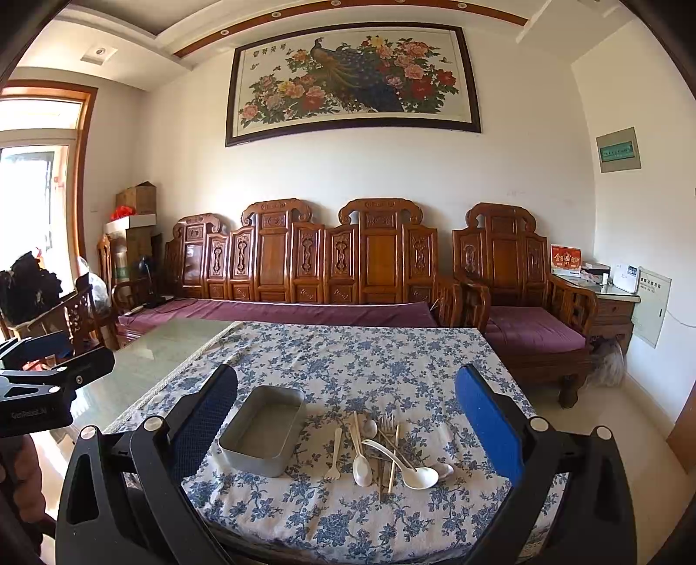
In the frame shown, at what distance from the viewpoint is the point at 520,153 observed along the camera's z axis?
136.6 centimetres

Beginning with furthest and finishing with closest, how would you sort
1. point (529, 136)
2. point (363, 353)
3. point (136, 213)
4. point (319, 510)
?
point (136, 213), point (529, 136), point (363, 353), point (319, 510)

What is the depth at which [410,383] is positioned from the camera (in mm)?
648

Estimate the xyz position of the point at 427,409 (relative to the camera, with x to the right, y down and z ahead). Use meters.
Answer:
(0.183, 0.262, 0.546)

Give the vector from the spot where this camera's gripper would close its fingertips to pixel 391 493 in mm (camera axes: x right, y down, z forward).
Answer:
(71, 286, 212)

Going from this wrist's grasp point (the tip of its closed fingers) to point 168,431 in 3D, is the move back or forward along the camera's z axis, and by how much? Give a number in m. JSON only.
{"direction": "back", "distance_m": 0.066}

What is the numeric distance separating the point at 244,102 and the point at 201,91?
1.833 feet

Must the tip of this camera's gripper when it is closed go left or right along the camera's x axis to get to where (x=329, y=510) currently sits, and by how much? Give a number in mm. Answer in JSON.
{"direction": "left", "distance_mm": 26}

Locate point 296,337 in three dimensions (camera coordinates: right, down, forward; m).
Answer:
(-0.179, 0.158, 0.933)

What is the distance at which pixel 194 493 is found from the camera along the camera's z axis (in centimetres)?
30.4

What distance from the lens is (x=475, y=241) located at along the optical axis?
1.525 meters

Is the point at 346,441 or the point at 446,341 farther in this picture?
the point at 446,341

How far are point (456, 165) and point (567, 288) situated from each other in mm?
1036

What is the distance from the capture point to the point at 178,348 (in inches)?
32.48

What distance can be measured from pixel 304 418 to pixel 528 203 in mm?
1837

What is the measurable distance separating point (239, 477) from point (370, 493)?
0.228 metres

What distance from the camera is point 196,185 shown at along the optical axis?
5.855 feet

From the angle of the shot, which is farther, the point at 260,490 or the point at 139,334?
the point at 139,334

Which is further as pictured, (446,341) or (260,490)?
(446,341)

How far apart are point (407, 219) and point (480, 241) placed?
1.611 feet

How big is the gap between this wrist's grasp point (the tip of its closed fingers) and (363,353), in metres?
0.707

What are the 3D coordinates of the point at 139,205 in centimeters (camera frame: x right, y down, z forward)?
(-176.5, -75.2, 168.9)

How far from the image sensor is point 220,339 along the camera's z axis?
884 mm

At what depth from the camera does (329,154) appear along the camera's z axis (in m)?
1.601

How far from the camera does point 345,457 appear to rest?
1.394 feet

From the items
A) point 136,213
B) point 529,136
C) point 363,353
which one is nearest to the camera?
point 363,353

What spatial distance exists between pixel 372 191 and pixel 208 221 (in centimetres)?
123.1
